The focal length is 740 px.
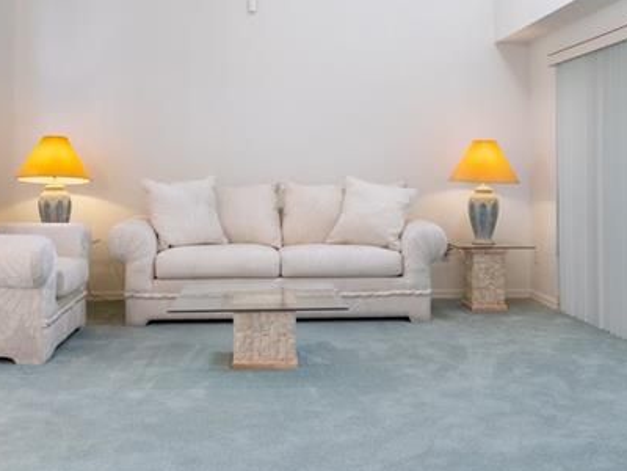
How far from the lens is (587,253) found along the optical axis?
4.74m

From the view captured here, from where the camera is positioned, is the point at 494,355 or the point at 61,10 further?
the point at 61,10

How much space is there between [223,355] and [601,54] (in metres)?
2.91

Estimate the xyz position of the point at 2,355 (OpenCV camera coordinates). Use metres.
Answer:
(-1.55, 0.59, 3.68)

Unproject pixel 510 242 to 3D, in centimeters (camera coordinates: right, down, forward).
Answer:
(154, 4, 576)

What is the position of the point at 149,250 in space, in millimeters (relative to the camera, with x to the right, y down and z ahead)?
(-1059, 86, 4759)

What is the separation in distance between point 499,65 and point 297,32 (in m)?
1.61

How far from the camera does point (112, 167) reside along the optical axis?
562 cm

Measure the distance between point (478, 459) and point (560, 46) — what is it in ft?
11.7

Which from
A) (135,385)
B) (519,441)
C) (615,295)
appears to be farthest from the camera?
(615,295)

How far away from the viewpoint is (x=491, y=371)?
3.53 m

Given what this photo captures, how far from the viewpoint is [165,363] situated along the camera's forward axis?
370 centimetres

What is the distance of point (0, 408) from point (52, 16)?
142 inches

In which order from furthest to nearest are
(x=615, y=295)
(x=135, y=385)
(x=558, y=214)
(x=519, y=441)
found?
(x=558, y=214) > (x=615, y=295) > (x=135, y=385) > (x=519, y=441)

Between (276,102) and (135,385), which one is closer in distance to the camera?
(135,385)

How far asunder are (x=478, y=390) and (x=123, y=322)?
8.34ft

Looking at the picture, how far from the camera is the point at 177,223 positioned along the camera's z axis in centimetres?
507

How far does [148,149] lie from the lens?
563 cm

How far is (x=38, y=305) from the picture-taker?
364 cm

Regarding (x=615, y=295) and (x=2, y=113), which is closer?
(x=615, y=295)

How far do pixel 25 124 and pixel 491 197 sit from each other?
140 inches

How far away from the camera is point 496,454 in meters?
2.44

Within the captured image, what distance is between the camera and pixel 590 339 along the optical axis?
421 centimetres
